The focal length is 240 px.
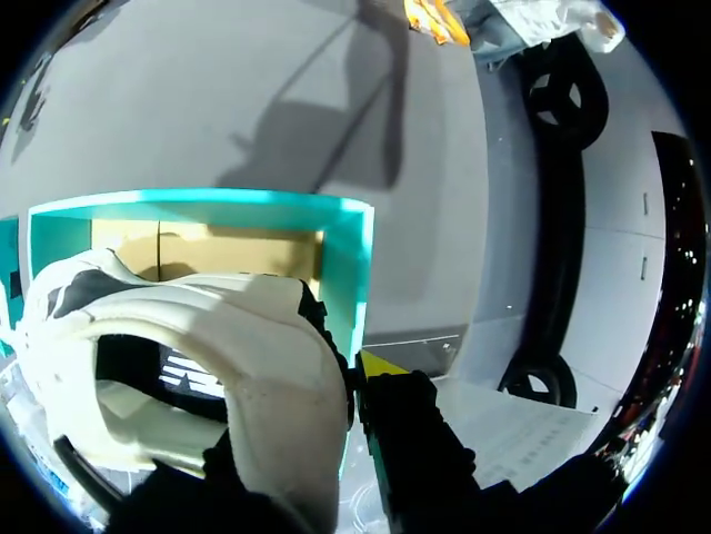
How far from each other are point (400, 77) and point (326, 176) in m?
0.219

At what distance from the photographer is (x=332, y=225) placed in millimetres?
228

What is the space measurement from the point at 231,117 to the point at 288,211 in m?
0.194

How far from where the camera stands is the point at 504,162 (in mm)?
1326

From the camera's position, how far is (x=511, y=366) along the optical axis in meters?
1.709

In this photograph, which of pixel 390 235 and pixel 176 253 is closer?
pixel 176 253

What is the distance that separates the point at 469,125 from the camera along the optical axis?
12.83 inches

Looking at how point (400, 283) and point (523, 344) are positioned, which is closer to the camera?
point (400, 283)

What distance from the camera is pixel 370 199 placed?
296 mm

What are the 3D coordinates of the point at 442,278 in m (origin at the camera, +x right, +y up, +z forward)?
(0.148, -0.019, 0.349)

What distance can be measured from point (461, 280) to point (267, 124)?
1.228 feet

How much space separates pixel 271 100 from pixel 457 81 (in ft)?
1.116

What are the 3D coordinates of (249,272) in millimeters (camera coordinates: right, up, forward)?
(-118, -7, 264)

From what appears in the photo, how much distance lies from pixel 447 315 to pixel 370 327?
0.459 ft

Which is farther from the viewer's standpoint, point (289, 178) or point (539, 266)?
point (539, 266)

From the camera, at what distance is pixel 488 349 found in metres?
1.532

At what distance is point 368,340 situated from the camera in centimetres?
32.7

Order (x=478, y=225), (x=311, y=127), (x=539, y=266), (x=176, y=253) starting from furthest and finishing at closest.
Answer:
1. (x=539, y=266)
2. (x=478, y=225)
3. (x=311, y=127)
4. (x=176, y=253)

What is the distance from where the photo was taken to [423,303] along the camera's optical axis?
1.131ft

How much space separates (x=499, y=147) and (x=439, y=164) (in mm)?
1543

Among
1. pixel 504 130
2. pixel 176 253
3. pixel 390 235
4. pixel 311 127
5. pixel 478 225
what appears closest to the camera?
pixel 176 253

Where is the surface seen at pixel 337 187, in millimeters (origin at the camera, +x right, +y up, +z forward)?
(-14, 98, 282)

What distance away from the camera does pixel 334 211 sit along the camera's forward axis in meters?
0.156
